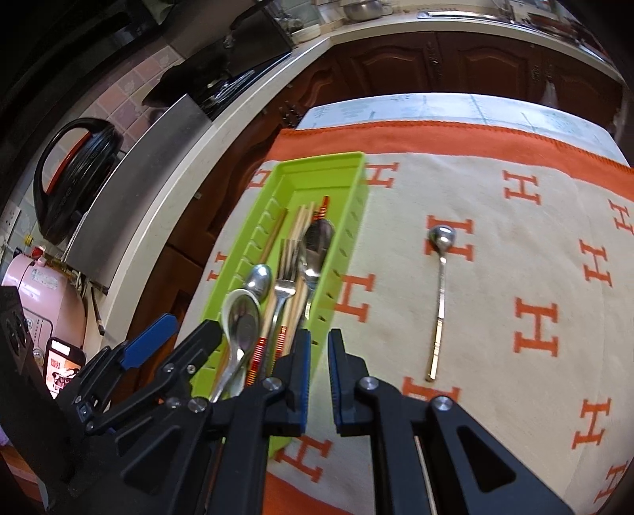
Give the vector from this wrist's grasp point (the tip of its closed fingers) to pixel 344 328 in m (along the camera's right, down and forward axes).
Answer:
(0.020, 0.011, 0.071)

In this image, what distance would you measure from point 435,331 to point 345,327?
7.5 centimetres

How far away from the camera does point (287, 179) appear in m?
0.287

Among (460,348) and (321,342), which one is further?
(321,342)

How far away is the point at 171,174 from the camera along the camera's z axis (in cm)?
32.4

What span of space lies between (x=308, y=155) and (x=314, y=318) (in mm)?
257

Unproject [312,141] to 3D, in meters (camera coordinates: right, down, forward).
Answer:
(-0.009, -0.205, 0.343)

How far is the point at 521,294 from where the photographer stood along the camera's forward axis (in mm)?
145

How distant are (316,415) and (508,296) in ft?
0.601

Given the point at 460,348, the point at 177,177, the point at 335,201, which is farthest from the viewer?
the point at 177,177

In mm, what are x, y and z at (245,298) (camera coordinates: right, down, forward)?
(-67, 24, 216)

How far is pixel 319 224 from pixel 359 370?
15.5cm

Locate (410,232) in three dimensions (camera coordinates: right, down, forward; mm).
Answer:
(85, -37, 213)

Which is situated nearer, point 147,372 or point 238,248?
point 238,248

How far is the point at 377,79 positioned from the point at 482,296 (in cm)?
85.3

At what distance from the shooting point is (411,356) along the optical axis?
0.547 feet

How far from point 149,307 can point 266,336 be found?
217 millimetres

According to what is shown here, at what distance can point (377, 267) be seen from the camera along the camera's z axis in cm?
21.2

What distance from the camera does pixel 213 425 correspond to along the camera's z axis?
0.061 meters

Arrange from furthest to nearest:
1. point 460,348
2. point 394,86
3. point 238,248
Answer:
1. point 394,86
2. point 238,248
3. point 460,348

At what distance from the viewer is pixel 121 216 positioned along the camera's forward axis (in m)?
0.265

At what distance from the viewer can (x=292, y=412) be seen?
0.070m

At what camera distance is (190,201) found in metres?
0.314

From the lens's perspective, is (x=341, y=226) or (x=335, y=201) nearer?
(x=341, y=226)

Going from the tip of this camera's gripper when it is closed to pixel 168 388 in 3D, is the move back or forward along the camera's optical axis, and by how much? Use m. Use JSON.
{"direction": "back", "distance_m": 0.042}

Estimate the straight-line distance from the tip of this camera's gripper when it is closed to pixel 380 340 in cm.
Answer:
7.4

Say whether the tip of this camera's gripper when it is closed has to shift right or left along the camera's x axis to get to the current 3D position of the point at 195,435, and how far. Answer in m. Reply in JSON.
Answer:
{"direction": "left", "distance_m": 0.036}
